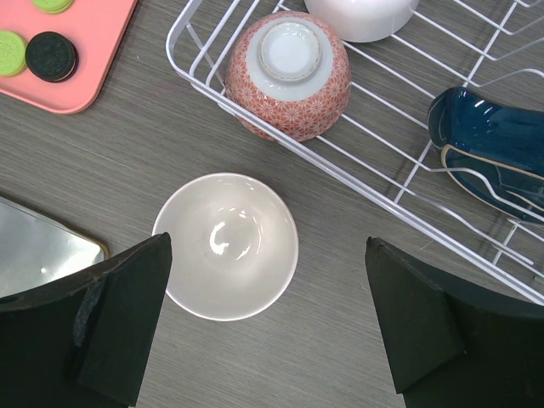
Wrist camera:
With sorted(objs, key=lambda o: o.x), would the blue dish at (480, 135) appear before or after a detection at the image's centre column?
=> After.
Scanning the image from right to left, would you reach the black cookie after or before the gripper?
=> After.
